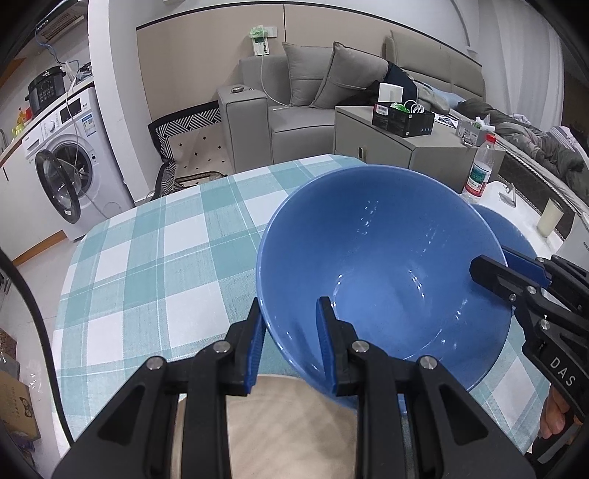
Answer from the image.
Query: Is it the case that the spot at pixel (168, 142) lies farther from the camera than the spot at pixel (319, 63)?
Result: yes
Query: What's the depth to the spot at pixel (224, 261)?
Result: 30cm
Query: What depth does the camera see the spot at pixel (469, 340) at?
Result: 11cm
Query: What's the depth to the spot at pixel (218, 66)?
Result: 114cm
